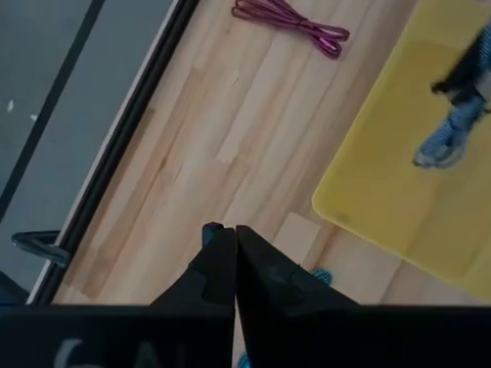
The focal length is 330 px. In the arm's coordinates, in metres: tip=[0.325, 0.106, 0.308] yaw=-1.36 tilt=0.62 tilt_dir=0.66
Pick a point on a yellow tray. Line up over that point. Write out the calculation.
Yellow tray: at (447, 218)
Spot straight below the gripper: (294, 250)
Gap right in the picture: about 0.167 m
Gap up in the picture: about 0.034 m
Picture right, in the arm's axes = (cos(yaw), sin(yaw)) = (cos(-1.36), sin(-1.36)) = (0.209, -0.978)
Picture up, in the arm's axes = (-sin(yaw), cos(yaw)) = (0.978, 0.209)
Move = gap right * picture right + gap up * picture up = 0.167 * (0.209, -0.978) + 0.034 * (0.978, 0.209) = (0.068, -0.156) m
New position = tip + move = (0.325, 0.106) + (0.068, -0.156) = (0.393, -0.050) m
Length of the move = sqrt(0.068^2 + (-0.156)^2) = 0.170 m
Lined up to begin with (within 0.02 m)? 0.170 >= 0.02, so no
